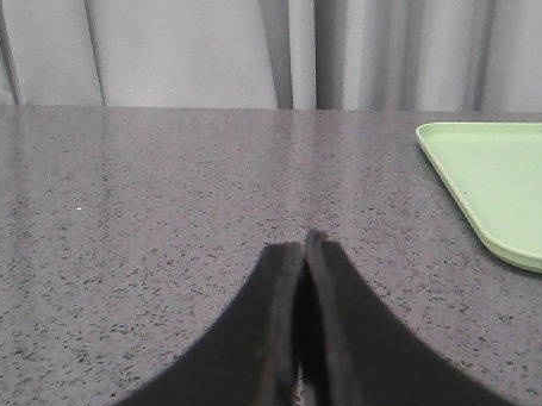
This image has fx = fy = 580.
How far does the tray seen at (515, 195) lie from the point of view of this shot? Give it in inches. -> about 16 inches
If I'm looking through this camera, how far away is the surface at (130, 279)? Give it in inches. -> about 13 inches
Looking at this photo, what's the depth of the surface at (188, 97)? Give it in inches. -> about 26 inches
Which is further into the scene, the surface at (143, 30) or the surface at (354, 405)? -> the surface at (143, 30)
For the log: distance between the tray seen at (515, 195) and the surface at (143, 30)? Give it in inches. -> about 17 inches
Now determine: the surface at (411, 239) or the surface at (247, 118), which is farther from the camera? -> the surface at (247, 118)
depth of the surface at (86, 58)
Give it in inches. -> about 25 inches
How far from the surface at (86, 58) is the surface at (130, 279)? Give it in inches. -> about 15 inches
